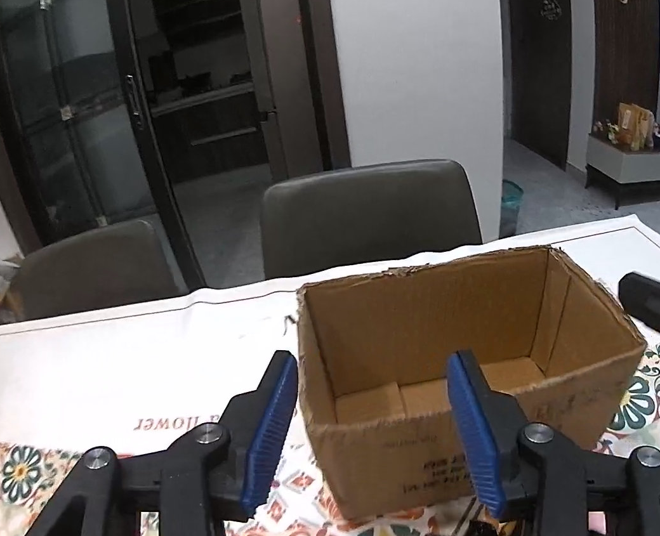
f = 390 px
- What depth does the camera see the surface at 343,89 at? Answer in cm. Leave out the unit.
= 120.7
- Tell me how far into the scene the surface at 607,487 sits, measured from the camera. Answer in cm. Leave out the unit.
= 5.6
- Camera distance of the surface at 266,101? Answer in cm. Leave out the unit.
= 145.4
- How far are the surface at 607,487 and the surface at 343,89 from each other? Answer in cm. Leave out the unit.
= 131.6
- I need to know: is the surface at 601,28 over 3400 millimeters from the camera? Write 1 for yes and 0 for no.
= 0
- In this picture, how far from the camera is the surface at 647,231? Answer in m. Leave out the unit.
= 0.537
